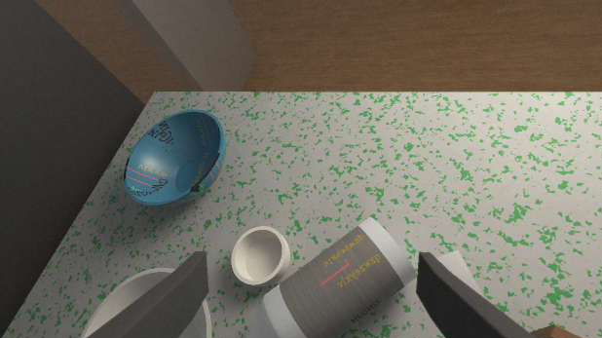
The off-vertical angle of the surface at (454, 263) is 90 degrees.
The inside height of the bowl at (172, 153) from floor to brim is 5.4 cm.
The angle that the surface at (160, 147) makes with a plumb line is 34 degrees.
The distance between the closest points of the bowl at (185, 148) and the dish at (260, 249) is 8.1 cm.
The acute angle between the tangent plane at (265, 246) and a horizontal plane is 0 degrees.
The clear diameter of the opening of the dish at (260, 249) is 5.7 cm.
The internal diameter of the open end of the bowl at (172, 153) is 14.3 cm.
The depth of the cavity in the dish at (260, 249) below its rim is 2.2 cm.
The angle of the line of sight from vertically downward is 36 degrees.
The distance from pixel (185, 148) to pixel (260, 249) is 21.5 cm.
